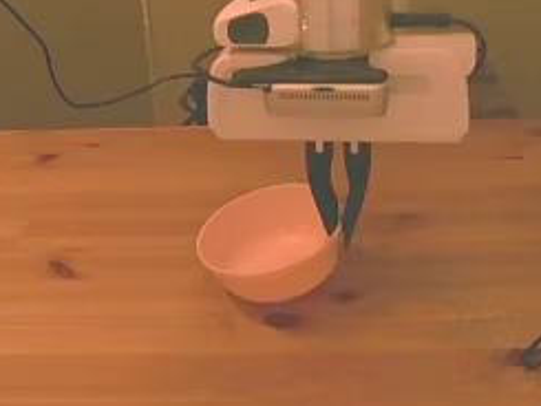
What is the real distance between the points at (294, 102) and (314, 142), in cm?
3.8
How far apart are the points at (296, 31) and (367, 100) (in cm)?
7.8
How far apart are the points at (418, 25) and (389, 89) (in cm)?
5.0
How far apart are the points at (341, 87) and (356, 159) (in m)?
0.063
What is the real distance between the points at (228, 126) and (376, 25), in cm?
14.3
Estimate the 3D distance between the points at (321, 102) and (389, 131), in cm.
5.6
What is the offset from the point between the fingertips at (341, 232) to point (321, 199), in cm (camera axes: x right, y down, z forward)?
-1.8, -2.8, -2.2
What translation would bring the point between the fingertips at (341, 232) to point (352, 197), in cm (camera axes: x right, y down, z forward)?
0.5, -3.0, -2.9
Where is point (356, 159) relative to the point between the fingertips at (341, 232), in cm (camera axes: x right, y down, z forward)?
0.7, -5.9, -4.4
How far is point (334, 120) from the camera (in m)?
0.661
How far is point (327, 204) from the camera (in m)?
0.701
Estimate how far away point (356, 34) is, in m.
0.608
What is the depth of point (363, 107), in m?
0.651
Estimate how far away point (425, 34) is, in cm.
63.2
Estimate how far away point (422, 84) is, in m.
0.637
